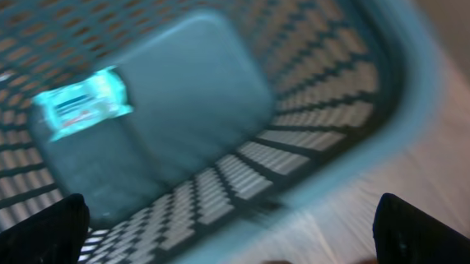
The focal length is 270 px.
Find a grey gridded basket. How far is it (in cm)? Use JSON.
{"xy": [272, 58], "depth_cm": 39.3}
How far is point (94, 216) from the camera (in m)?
0.401
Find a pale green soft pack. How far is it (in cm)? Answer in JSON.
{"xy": [87, 102], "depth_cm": 39.6}
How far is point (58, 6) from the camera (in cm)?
27.6
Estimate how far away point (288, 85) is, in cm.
38.8
